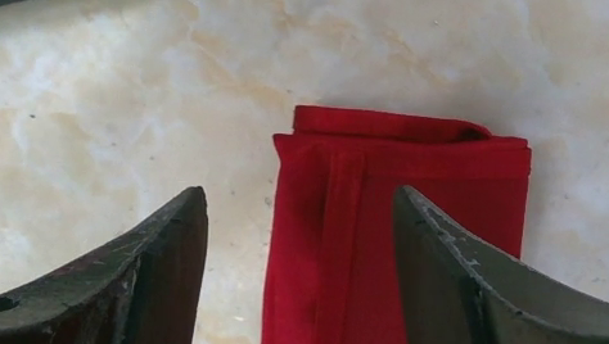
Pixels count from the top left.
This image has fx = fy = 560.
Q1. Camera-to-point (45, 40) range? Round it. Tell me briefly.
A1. The depth of point (45, 40) is 9in.

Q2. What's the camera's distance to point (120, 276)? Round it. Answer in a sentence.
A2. The distance from the camera to point (120, 276) comes out to 4in.

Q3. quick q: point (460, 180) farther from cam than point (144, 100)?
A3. no

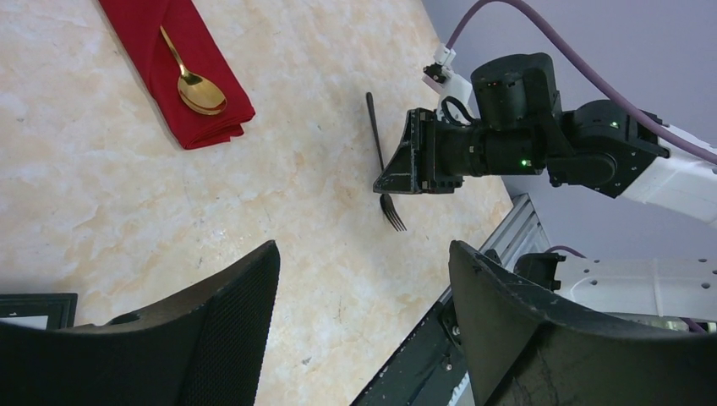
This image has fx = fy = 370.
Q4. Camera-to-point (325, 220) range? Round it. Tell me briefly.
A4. The depth of point (325, 220) is 18in.

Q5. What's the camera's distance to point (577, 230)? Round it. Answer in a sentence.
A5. The distance from the camera to point (577, 230) comes out to 31in.

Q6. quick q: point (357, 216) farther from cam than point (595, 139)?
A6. yes

